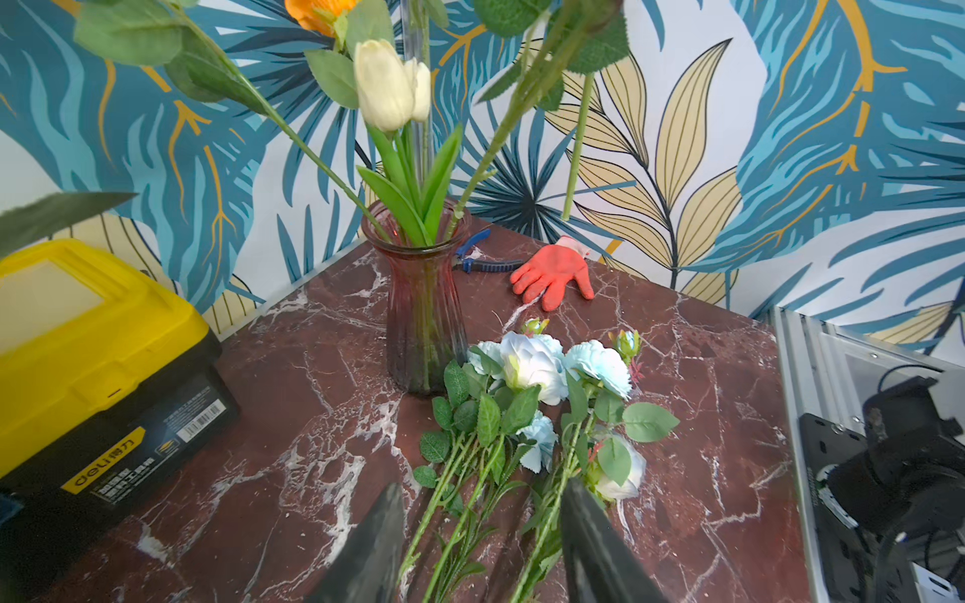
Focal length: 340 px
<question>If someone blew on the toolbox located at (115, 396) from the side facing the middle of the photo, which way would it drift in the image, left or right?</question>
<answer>left</answer>
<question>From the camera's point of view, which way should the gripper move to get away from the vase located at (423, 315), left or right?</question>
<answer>right</answer>
